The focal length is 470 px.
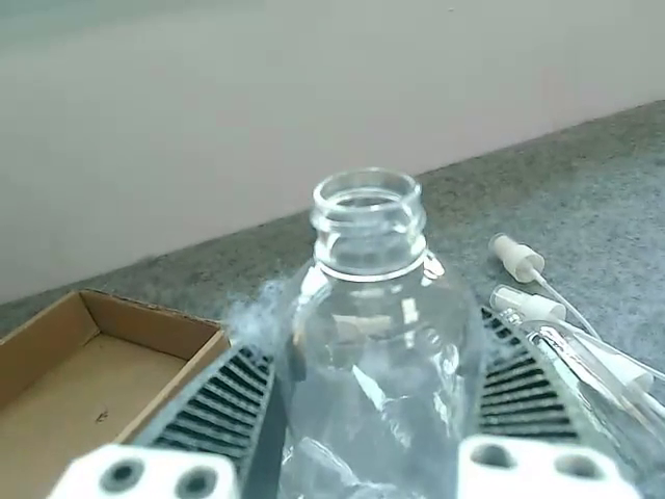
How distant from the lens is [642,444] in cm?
21.7

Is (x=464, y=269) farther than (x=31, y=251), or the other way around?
(x=31, y=251)

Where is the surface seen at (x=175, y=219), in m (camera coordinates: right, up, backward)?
(-0.150, 0.027, -0.449)

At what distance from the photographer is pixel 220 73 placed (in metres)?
0.40

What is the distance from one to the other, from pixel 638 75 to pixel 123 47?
552 millimetres

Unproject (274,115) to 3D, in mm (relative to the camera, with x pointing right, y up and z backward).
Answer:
(-53, 123, -435)

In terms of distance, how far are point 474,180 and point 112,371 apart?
1.197 ft

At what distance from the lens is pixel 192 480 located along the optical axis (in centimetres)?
7.4

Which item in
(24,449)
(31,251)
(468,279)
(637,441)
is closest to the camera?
(637,441)

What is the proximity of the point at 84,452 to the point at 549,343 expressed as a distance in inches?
10.74

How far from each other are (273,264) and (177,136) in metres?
0.14

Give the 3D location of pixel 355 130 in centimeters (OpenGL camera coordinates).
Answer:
(2.4, 11.8, -46.7)

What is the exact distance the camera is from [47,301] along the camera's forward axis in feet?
1.39

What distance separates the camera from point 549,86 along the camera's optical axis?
1.689 ft

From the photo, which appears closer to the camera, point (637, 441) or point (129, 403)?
point (637, 441)

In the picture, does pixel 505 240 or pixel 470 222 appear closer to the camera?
pixel 505 240

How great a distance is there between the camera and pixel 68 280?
17.46 inches

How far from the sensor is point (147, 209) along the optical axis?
1.433ft

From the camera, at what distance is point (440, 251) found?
380 millimetres

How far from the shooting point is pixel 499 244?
0.35m

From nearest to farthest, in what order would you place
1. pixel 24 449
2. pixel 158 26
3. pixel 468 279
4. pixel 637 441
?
pixel 637 441 < pixel 24 449 < pixel 468 279 < pixel 158 26
